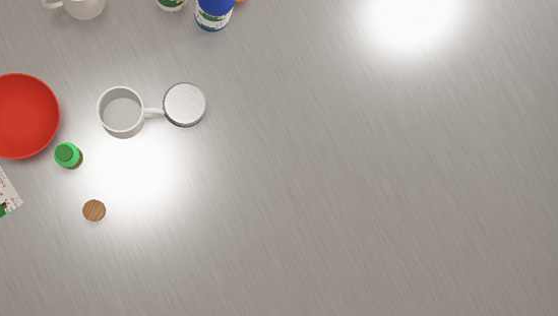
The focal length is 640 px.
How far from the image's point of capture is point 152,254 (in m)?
1.207

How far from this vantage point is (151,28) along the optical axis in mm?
1248

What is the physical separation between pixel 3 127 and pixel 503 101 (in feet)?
3.300

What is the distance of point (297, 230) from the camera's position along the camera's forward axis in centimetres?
126.2

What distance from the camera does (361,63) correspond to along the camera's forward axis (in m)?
1.320

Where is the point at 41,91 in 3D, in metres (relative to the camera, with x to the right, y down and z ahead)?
(-0.445, -0.123, 1.170)

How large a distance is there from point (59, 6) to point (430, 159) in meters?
0.794

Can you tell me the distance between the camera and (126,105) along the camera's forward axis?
1.221m

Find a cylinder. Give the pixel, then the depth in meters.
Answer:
(94,210), 1.165 meters

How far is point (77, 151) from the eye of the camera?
3.700 feet

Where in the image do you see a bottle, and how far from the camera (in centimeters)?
(214, 4), 114.1 centimeters

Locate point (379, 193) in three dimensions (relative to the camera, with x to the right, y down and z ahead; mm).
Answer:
(200, 70, 1299)

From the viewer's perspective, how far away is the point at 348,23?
4.342 ft

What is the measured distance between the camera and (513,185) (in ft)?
4.438
